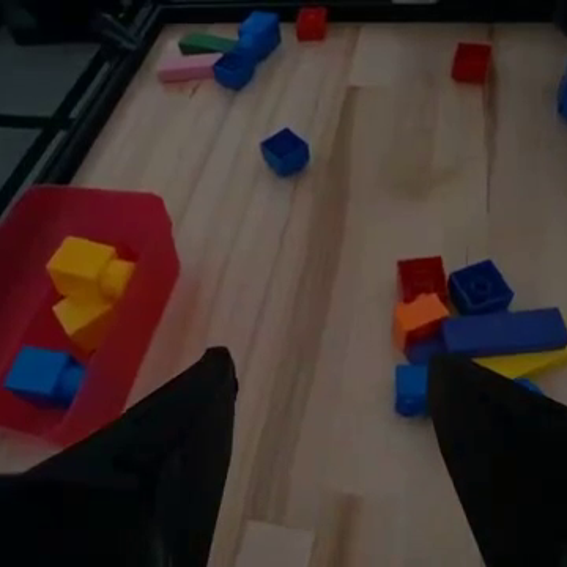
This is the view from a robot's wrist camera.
Measured across, the small blue block at pixel (522,331) comes to 27 millimetres.
Out of the red block at pixel (470,70) and the yellow block at pixel (515,364), the one further from the camera is the red block.
Lengthwise, the small blue block at pixel (522,331) comes in at around 77 millimetres.
The vector from the red block at pixel (470,70) to the yellow block at pixel (515,364) has a length of 313 millimetres.
